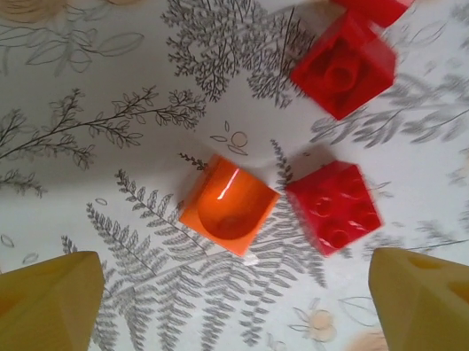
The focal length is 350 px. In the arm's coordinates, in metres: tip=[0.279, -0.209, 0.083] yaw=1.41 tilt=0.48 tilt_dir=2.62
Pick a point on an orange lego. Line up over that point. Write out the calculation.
Orange lego: pixel (229, 206)
Going straight down, the gripper lands at: (213, 220)
Offset right in the image ≈ 0.007 m
Offset up in the image ≈ 0.004 m
Image right, in the arm's axes = (cos(yaw), sin(yaw)) = (cos(1.41), sin(1.41)) = (0.160, 0.987)
Image up, in the arm's axes = (-sin(yaw), cos(yaw)) = (-0.987, 0.160)
Move = offset right · image right + offset up · image up = 0.007 · (0.160, 0.987) + 0.004 · (-0.987, 0.160) = (-0.003, 0.008) m
Target = tip + move = (0.279, -0.209) + (-0.003, 0.008) = (0.276, -0.201) m
Distance to move = √((-0.003)² + 0.008²) = 0.009 m
Lined up already (within 0.02 m)? 0.009 < 0.02, so yes
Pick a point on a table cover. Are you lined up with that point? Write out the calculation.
Table cover: pixel (76, 58)
Going straight down, the gripper lands at: (213, 220)
Offset right in the image ≈ -0.057 m
Offset up in the image ≈ 0.070 m
Image right, in the arm's axes = (cos(yaw), sin(yaw)) = (cos(1.41), sin(1.41)) = (0.160, 0.987)
Image up, in the arm's axes = (-sin(yaw), cos(yaw)) = (-0.987, 0.160)
Move = offset right · image right + offset up · image up = -0.057 · (0.160, 0.987) + 0.070 · (-0.987, 0.160) = (-0.078, -0.045) m
Target = tip + move = (0.279, -0.209) + (-0.078, -0.045) = (0.201, -0.254) m
Distance to move = √((-0.078)² + (-0.045)²) = 0.090 m
Lined up (within 0.02 m)? 0.090 ≥ 0.02, so no
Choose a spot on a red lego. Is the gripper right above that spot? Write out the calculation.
Red lego: pixel (334, 206)
Going straight down, the gripper lands at: (213, 220)
Offset right in the image ≈ 0.053 m
Offset up in the image ≈ 0.004 m
Image right, in the arm's axes = (cos(yaw), sin(yaw)) = (cos(1.41), sin(1.41)) = (0.160, 0.987)
Image up, in the arm's axes = (-sin(yaw), cos(yaw)) = (-0.987, 0.160)
Move = offset right · image right + offset up · image up = 0.053 · (0.160, 0.987) + 0.004 · (-0.987, 0.160) = (0.005, 0.053) m
Target = tip + move = (0.279, -0.209) + (0.005, 0.053) = (0.284, -0.156) m
Distance to move = √(0.005² + 0.053²) = 0.053 m
Lined up (within 0.02 m)? 0.053 ≥ 0.02, so no
